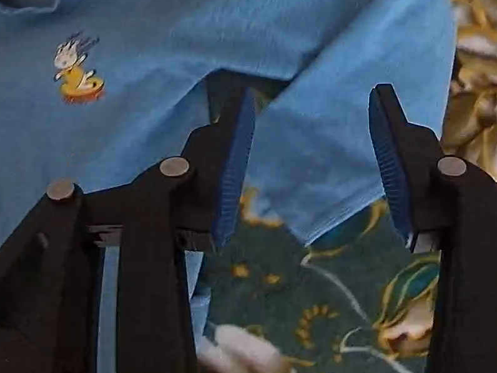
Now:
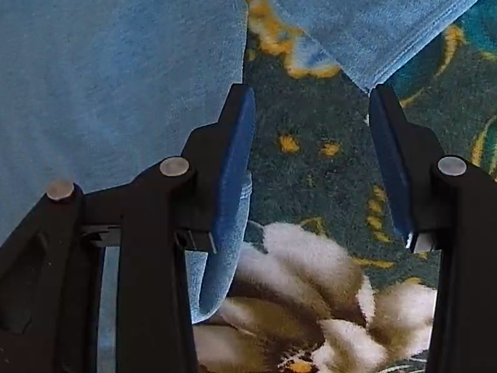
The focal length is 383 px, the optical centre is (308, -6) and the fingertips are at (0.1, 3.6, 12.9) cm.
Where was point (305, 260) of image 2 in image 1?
[247, 353]
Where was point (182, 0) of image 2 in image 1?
[165, 149]
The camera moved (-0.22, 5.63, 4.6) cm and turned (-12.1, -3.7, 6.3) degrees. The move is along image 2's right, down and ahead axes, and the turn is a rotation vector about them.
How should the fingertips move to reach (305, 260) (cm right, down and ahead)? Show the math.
In image 1: (247, 353)
Lens distortion: too large to triangulate
Depth: about 15.0 cm
Right of the camera: about -0.2 cm
Down from the camera: about 12.6 cm
From the fingertips = (right, down, depth) - fingertips = (-0.2, 12.6, 15.0) - (0.1, 3.6, 12.9) = (-0.3, 9.0, 2.1) cm
Between the fingers? no
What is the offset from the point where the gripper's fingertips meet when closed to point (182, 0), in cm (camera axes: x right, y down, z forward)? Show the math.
In image 1: (165, 149)
Lens distortion: too large to triangulate
Depth: about 20.2 cm
Right of the camera: about -7.0 cm
Down from the camera: about 0.4 cm
From the fingertips = (right, down, depth) - fingertips = (-7.0, 0.4, 20.2) - (0.1, 3.6, 12.9) = (-7.1, -3.2, 7.3) cm
Between the fingers? no
